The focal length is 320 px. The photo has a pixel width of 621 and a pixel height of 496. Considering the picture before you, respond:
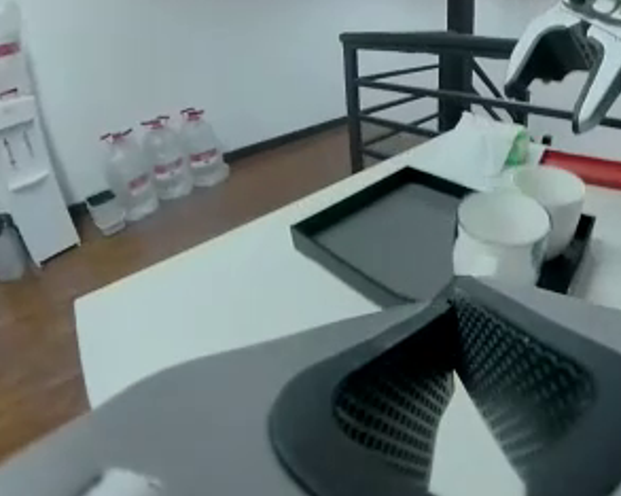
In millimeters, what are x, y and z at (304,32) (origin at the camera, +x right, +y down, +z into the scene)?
(-178, -1775, 2411)

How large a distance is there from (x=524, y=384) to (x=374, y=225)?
1.168ft

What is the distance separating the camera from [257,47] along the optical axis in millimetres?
2320

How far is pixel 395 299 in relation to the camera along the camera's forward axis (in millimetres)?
292

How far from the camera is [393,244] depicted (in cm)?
38.9

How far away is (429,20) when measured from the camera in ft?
9.580

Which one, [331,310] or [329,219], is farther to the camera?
[329,219]

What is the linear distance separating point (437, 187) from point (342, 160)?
2.198 meters

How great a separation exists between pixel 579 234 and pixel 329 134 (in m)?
2.928

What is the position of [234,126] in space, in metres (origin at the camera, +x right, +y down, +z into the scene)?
(-0.653, -0.925, 2.579)

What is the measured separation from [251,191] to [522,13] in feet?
16.441

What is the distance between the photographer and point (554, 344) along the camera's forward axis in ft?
0.217

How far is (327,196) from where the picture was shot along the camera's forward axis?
20.63 inches

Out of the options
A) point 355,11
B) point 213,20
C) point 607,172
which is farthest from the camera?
point 355,11

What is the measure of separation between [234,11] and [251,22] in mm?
157

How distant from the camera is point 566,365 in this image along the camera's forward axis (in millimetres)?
64

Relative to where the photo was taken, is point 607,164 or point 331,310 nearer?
point 331,310

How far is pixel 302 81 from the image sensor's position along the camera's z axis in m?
2.651

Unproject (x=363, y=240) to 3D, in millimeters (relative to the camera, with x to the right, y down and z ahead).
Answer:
(63, -8, 404)

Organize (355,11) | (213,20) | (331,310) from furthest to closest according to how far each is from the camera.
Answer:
1. (355,11)
2. (213,20)
3. (331,310)

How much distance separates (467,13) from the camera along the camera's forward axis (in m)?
1.571

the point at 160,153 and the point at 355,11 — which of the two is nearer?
the point at 160,153

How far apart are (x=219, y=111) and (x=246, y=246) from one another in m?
2.344
